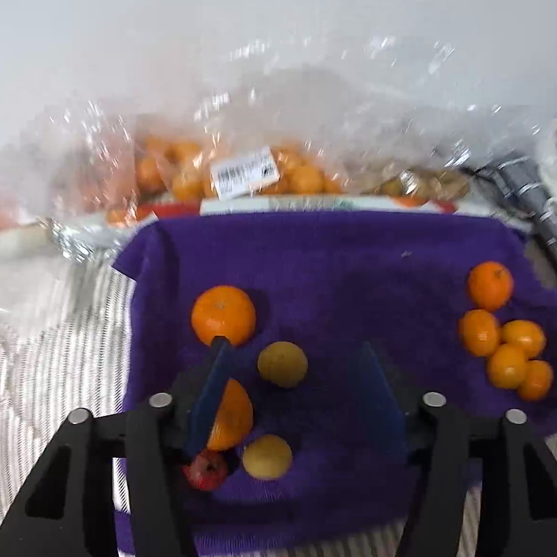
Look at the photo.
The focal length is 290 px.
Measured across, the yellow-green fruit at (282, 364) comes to 29 millimeters.
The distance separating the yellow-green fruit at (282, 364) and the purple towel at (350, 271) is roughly 99 millimeters.
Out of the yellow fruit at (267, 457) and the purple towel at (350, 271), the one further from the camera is the purple towel.
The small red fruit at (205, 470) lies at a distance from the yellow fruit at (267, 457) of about 33 millimeters.
